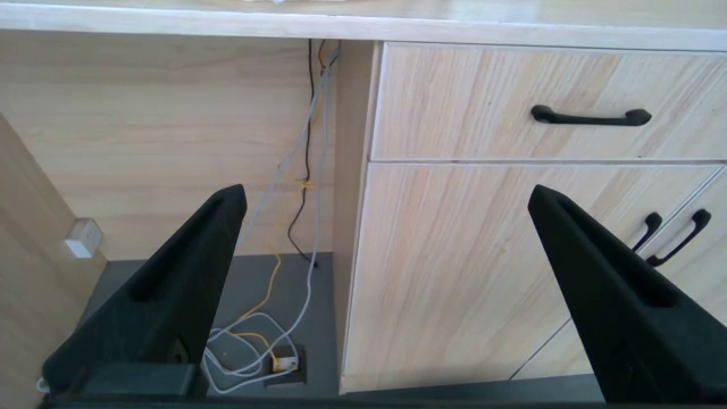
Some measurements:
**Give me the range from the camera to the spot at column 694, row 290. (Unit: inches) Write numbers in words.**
twenty-nine inches

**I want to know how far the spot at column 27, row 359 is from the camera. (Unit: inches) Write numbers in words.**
thirty-five inches

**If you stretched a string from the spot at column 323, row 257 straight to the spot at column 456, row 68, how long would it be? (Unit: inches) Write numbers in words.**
thirty-eight inches

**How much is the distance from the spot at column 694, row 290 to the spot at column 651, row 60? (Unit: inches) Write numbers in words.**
twenty-five inches

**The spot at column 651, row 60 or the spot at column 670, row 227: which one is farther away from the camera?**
the spot at column 670, row 227

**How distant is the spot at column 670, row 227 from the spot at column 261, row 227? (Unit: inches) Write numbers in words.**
thirty-nine inches

